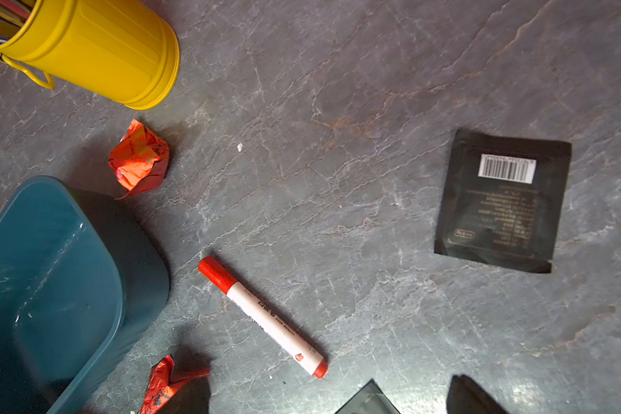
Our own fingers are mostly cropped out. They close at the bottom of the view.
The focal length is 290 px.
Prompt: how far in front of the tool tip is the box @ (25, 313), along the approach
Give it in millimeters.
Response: 205mm

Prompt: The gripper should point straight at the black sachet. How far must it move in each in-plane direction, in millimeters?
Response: 129mm to the right, 10mm up

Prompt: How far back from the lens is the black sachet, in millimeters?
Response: 216mm

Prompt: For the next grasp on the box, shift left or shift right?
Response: Left

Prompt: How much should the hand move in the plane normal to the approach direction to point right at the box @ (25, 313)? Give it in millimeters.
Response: 358mm to the left, 151mm down

